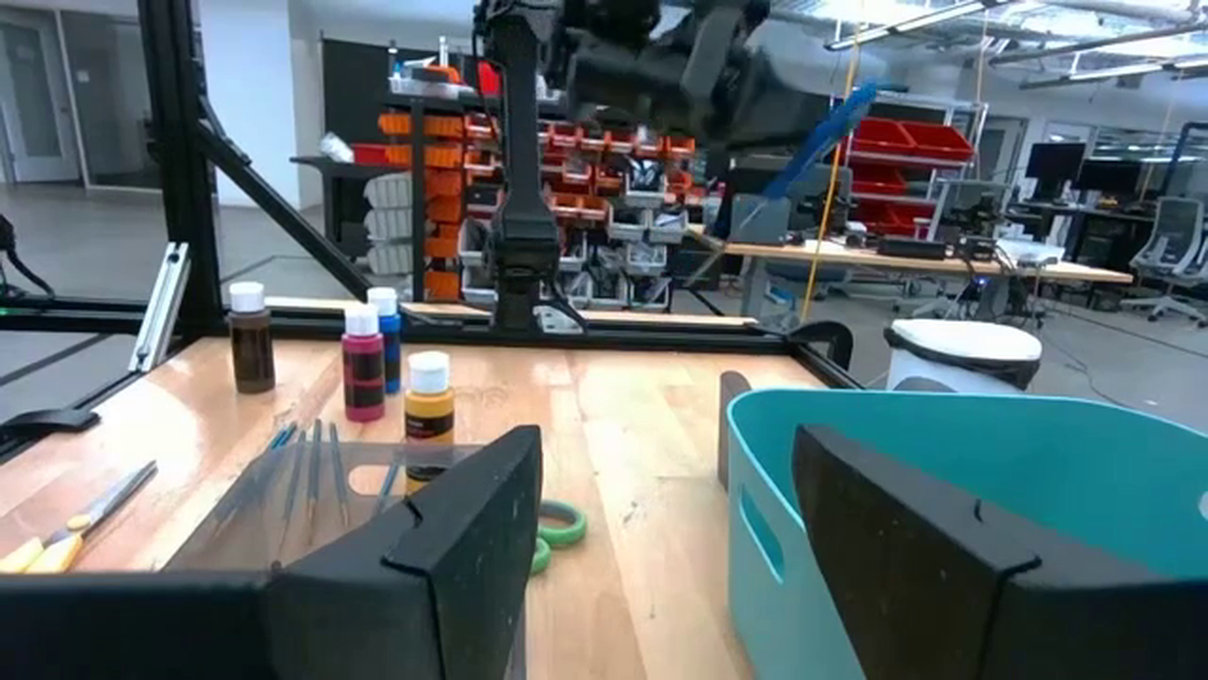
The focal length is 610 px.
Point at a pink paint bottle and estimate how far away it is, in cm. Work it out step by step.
Pixel: (363, 339)
Edges: (361, 304), (366, 421)
Size in the image = sqrt((366 - 361)^2 + (421 - 304)^2) = 117 px
Actual size: about 10.2 cm
Distance from the camera = focal length * actual size / size in the image = 610 * 10.2 / 117 = 53.2 cm
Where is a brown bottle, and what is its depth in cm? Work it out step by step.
Pixel: (250, 314)
Edges: (245, 281), (256, 392)
Size in the image = sqrt((256 - 245)^2 + (392 - 281)^2) = 112 px
Actual size: about 10.3 cm
Distance from the camera = focal length * actual size / size in the image = 610 * 10.3 / 112 = 56.1 cm
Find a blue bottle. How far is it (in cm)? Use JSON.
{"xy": [384, 299], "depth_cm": 56.5}
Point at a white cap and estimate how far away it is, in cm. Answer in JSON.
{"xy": [429, 361], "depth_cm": 43.0}
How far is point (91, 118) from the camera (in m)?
4.828
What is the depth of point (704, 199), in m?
2.646
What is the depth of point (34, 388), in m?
0.583
